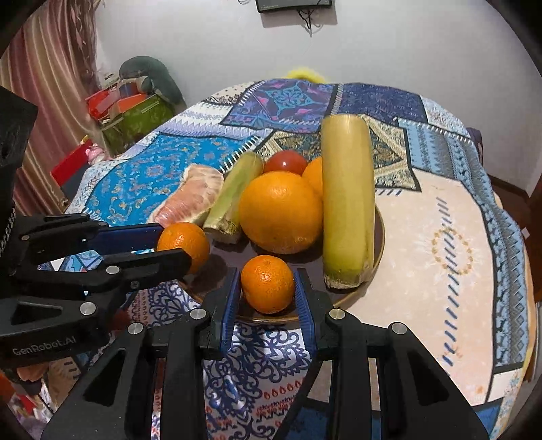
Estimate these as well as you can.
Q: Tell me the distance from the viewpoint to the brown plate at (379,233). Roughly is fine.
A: About 15 cm.
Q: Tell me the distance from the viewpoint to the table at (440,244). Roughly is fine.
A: About 14 cm.
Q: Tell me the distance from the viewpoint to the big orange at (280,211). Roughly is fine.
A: About 13 cm.
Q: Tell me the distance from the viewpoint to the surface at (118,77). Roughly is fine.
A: About 110 cm.
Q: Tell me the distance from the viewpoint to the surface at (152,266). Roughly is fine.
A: About 10 cm.
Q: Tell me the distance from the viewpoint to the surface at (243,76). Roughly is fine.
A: About 107 cm.
